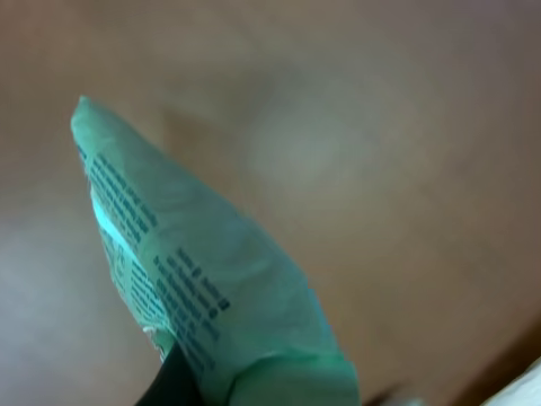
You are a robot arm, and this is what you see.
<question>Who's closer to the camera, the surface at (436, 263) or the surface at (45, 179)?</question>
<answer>The nearer one is the surface at (45, 179).</answer>
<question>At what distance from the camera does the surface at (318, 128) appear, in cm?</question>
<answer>Around 24.2 centimetres.</answer>
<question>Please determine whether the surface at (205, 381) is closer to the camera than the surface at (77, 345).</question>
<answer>Yes</answer>
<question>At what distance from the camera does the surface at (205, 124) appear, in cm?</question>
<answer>Approximately 23.4 centimetres.</answer>
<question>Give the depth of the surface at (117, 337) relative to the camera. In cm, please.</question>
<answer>Estimated at 26.1 centimetres.</answer>
